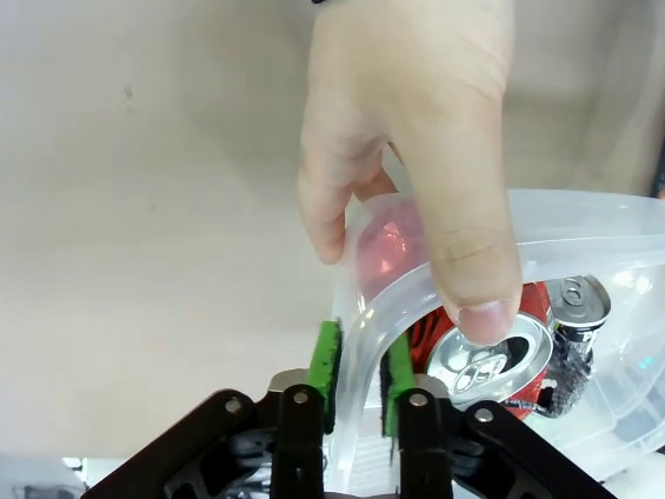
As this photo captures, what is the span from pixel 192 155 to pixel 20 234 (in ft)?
0.543

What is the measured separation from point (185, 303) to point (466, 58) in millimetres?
312

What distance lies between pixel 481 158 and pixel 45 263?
344 mm

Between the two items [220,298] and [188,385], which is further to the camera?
[188,385]

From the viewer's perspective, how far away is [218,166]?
302mm

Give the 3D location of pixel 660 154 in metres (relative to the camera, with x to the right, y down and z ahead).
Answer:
(0.394, -0.113, 0.395)

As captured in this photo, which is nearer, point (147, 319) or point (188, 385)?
point (147, 319)

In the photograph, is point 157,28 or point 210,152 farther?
point 210,152

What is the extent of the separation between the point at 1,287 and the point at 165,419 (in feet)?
0.746

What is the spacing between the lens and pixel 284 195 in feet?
1.070

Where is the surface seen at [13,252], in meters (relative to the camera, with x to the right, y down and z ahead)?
(-0.271, 0.003, 0.291)

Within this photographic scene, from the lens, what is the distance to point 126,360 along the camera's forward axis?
1.222 feet

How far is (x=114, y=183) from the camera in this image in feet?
0.944

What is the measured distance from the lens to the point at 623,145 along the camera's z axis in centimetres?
37.5

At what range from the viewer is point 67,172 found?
0.274 m

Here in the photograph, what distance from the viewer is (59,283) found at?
1.037 feet

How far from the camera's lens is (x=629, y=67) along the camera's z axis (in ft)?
1.074
